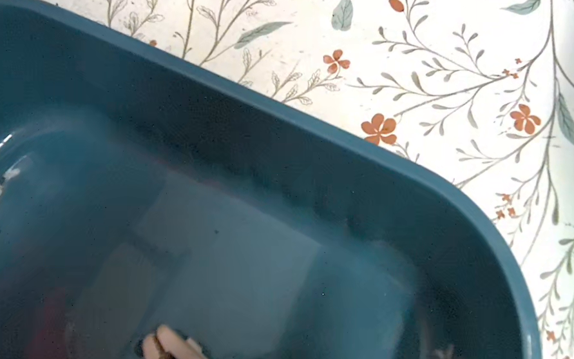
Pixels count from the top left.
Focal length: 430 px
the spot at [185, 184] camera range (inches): 8.1
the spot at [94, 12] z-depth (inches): 10.1
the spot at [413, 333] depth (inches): 6.8
